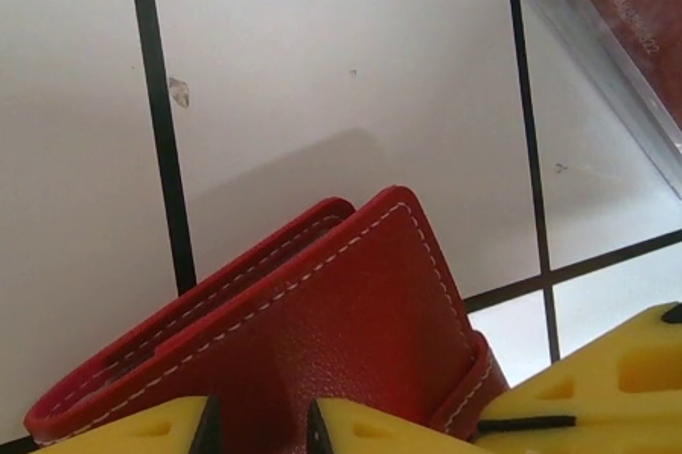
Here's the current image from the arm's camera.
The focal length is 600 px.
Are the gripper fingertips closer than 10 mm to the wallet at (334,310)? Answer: no
